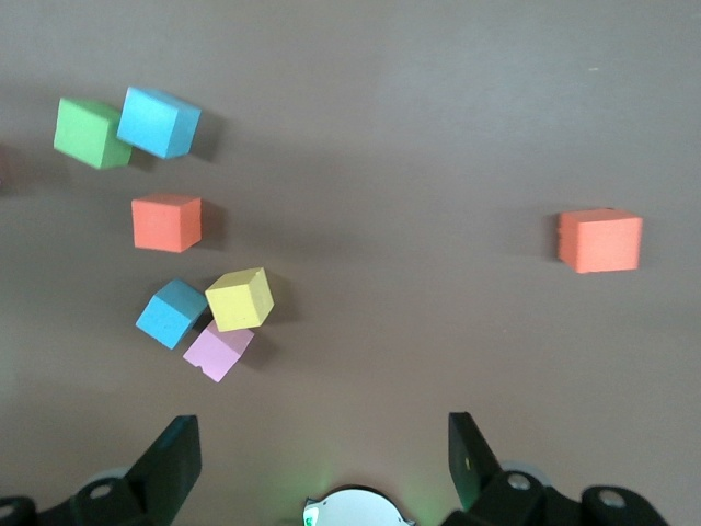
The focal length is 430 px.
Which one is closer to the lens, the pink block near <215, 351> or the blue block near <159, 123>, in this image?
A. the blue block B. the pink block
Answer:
A.
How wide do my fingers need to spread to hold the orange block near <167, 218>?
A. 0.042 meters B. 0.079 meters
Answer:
B.
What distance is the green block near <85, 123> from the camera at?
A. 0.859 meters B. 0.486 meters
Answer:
B.
